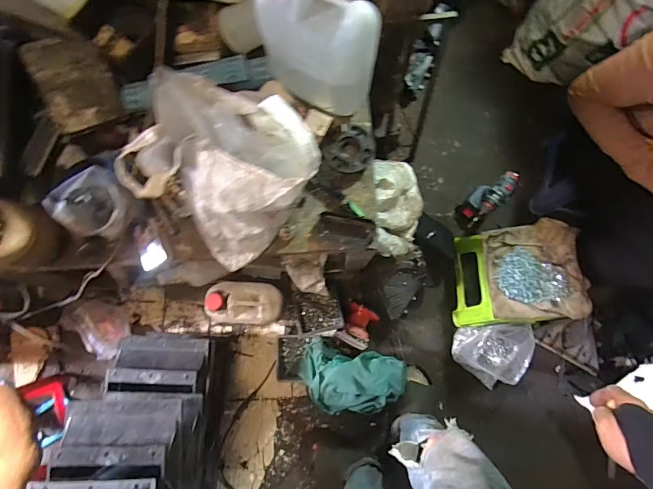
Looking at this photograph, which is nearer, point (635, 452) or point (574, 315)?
point (635, 452)

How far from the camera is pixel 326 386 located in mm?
1075

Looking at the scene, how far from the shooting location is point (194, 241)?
2.604 feet

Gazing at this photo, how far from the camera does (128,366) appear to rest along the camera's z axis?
3.273 ft

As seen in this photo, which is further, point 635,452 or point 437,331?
point 437,331

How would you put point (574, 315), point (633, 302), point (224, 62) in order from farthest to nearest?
point (633, 302)
point (574, 315)
point (224, 62)

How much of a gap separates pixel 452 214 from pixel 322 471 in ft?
2.96

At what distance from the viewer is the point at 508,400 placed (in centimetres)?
127.8

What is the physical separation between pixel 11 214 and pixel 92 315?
0.63 meters

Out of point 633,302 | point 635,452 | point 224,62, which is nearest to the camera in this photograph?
point 635,452

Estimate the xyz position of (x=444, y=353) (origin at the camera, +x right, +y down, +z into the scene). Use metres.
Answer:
(0.368, 0.342, 1.266)

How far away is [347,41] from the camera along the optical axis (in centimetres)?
58.9

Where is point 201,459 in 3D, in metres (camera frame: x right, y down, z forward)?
(-0.315, 0.545, 1.029)

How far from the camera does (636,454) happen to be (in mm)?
429

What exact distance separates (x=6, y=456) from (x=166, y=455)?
0.47 metres

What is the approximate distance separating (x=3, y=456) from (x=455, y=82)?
5.494ft

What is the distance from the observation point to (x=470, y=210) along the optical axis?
4.173 feet

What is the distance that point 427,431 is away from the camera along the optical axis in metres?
0.83

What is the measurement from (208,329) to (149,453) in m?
0.53

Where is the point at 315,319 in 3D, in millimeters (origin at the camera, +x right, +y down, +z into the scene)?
(-33, 222, 1196)

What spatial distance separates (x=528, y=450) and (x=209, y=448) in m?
0.96

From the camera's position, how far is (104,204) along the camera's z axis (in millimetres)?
676

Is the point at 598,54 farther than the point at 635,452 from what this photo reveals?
Yes
